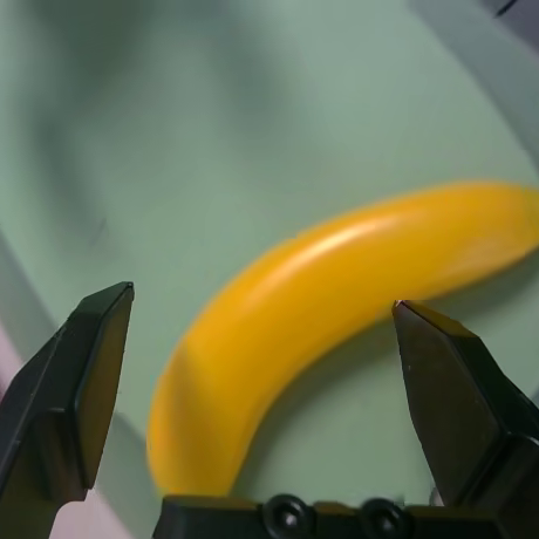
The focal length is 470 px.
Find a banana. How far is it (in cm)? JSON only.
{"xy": [320, 287], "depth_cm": 15.2}
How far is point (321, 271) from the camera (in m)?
0.152
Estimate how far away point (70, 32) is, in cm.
21.5
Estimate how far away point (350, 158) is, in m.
0.170
